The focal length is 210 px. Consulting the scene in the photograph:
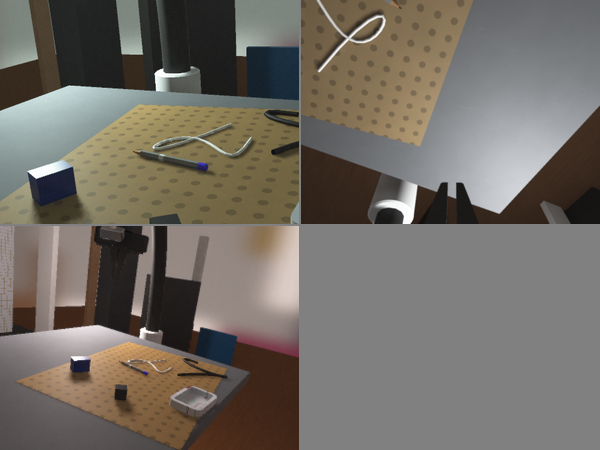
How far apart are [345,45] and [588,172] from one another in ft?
5.606

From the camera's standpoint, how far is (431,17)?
27.5 cm

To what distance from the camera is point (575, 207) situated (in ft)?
5.173

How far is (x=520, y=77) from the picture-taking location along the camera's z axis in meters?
0.318

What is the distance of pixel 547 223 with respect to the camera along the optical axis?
1.706 m

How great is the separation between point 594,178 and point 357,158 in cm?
169.1

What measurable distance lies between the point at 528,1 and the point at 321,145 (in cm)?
39.1

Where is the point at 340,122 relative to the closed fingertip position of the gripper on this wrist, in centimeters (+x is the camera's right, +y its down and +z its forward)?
(-18.0, -2.9, 20.4)

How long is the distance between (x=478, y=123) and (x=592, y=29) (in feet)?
0.694

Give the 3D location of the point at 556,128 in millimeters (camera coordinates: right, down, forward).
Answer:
(184, 30, 364)

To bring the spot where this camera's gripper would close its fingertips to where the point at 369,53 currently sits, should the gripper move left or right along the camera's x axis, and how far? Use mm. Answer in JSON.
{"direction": "left", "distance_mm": 115}

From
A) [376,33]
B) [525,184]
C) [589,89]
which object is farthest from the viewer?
[525,184]

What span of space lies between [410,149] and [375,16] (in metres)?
0.216

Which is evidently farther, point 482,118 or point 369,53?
point 482,118

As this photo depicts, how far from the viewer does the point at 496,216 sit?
5.375 ft

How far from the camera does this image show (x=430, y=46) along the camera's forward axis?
292 mm

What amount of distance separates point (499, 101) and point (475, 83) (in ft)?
0.165

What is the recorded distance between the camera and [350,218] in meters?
1.581

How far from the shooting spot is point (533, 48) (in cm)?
30.0

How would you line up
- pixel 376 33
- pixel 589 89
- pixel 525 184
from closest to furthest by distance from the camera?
pixel 376 33, pixel 589 89, pixel 525 184

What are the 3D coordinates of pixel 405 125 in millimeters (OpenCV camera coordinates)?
(-75, 23, 347)

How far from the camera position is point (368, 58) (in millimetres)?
295

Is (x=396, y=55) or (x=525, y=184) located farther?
(x=525, y=184)

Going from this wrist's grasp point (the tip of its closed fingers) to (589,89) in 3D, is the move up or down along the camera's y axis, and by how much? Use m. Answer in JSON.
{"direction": "up", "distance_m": 0.082}

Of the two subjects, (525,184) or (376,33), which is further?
(525,184)

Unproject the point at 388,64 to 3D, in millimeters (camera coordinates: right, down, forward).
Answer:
(-90, -68, 301)

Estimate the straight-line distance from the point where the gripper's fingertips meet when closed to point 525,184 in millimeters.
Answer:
336
